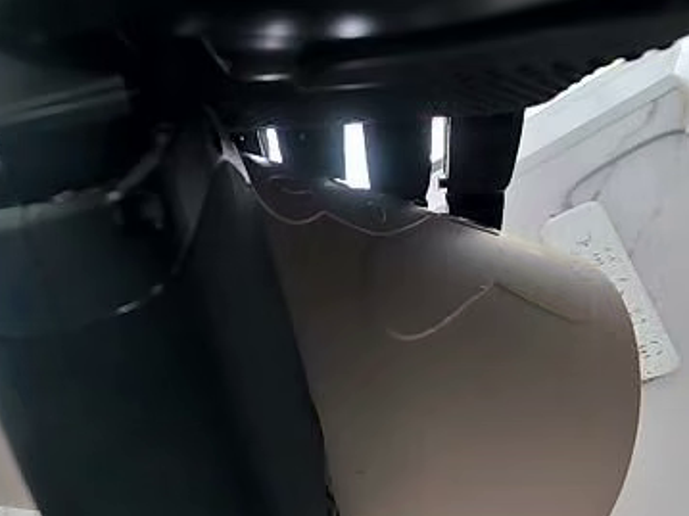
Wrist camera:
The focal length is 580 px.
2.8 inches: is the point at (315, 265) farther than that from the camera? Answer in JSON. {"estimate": true}
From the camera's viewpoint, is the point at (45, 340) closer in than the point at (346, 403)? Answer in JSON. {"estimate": true}
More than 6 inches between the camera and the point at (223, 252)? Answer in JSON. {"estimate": false}
